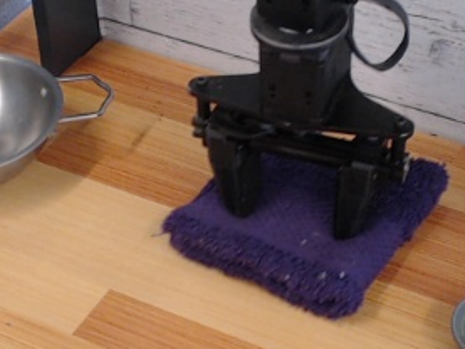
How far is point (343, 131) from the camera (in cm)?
43.7
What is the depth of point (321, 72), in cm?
41.7
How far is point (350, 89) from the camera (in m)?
0.454
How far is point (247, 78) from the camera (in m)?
0.461
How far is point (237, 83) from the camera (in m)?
0.459
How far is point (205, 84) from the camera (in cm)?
45.9
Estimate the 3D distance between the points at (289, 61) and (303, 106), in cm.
2.3
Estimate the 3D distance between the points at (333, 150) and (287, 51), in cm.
6.5
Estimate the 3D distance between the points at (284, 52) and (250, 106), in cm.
4.9
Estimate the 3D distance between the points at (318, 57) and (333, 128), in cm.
3.7
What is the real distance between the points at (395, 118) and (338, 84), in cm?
2.9
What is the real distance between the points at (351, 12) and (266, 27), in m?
0.049
